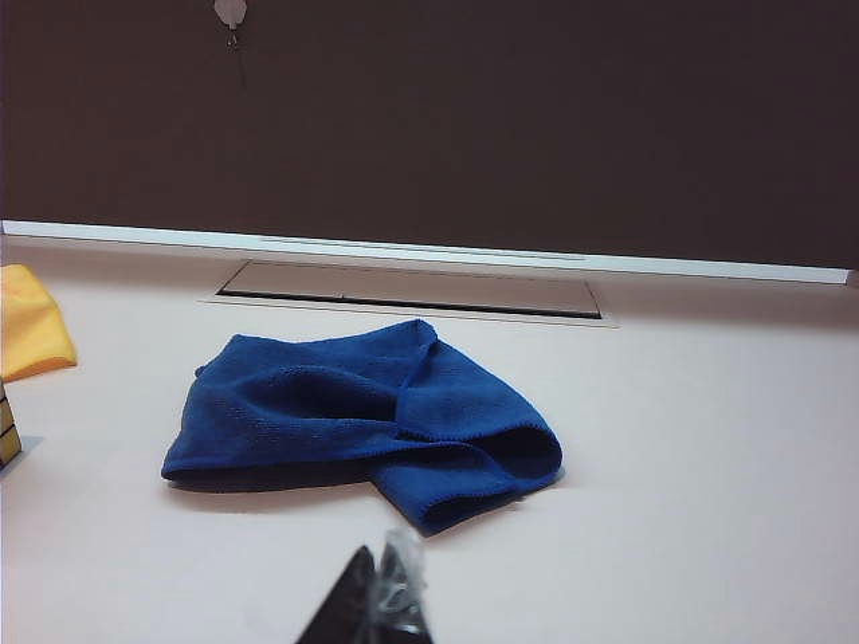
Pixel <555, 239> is 0.035 metres above the tabletop.
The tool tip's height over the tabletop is 0.166 metres.
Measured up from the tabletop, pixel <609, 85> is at 0.198 metres.
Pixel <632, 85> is 0.199 metres above the tabletop.
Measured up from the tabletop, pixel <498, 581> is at 0.000 metres.
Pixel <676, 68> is 0.216 metres above the tabletop.
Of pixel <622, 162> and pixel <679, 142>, pixel <622, 162> is lower.
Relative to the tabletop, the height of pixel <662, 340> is 0.000 metres.
